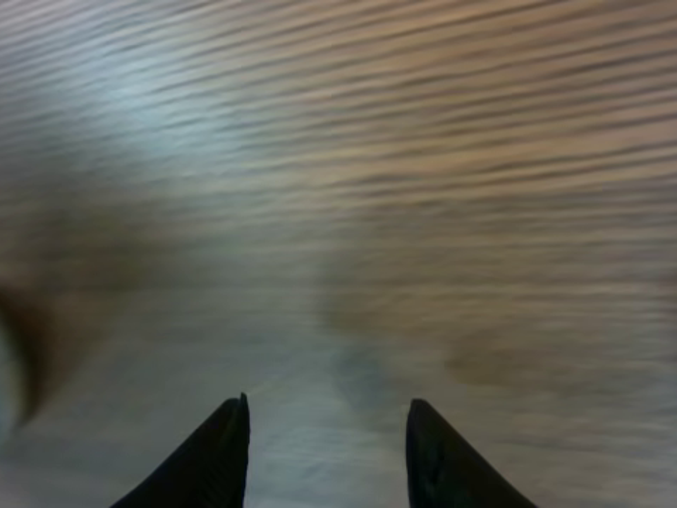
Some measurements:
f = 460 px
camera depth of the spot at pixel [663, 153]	3 inches
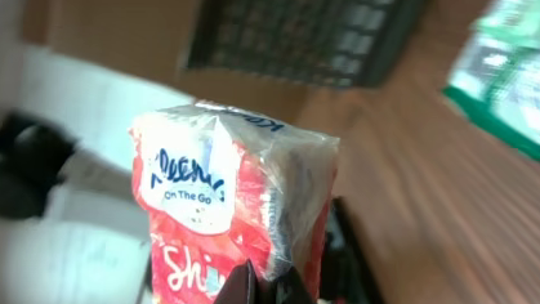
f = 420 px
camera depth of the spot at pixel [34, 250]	113 inches
